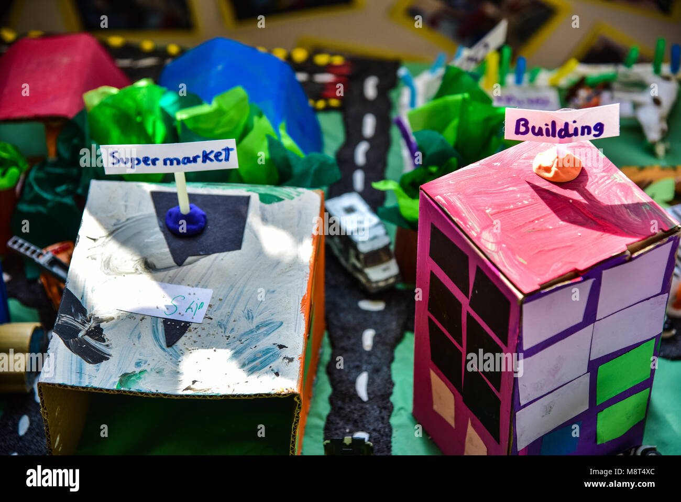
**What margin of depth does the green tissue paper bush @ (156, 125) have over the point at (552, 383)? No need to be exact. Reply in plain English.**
Close to 152mm.

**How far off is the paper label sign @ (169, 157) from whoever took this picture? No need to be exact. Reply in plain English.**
Somewhere near 723mm.

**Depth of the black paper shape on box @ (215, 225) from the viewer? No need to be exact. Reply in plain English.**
The depth is 756mm.

